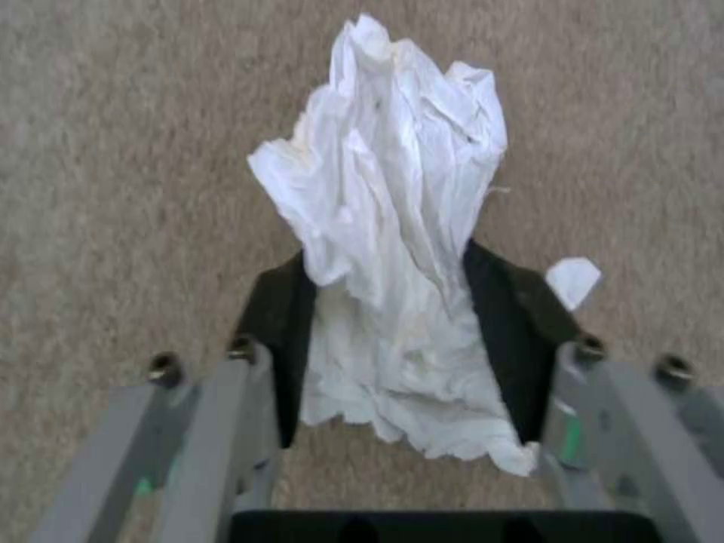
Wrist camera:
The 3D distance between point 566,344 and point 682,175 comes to 8.9 cm.
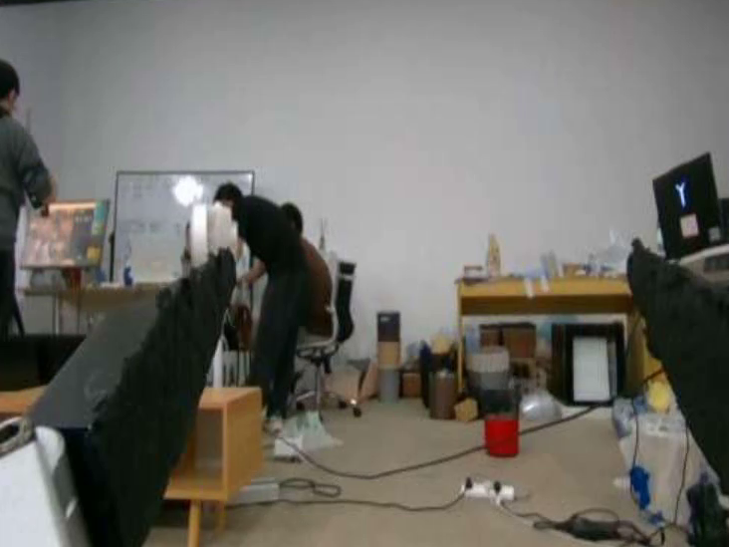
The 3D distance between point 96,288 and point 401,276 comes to 240.3 cm.
